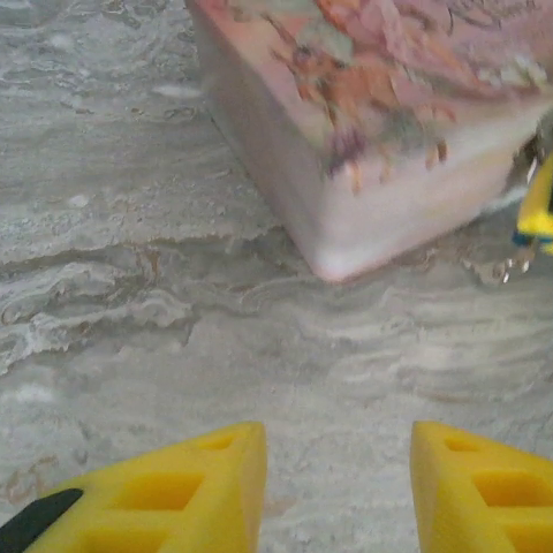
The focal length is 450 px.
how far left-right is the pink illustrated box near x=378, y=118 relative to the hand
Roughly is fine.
right 17 mm
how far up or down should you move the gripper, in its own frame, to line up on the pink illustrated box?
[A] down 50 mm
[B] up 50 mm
[B] up 50 mm
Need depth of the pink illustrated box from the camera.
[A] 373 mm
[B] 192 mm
[B] 192 mm
